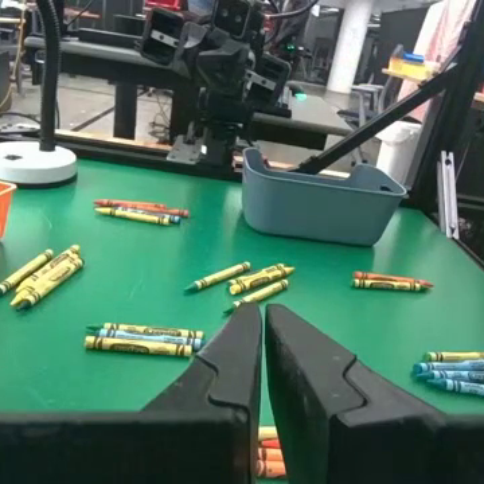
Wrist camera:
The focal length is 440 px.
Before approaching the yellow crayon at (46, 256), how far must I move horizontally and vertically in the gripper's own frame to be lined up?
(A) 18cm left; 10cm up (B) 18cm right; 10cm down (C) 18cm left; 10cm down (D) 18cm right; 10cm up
(C)
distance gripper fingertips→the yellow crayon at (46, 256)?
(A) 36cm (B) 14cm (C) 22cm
(A)
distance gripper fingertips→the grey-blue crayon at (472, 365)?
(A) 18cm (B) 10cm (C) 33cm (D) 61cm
(C)
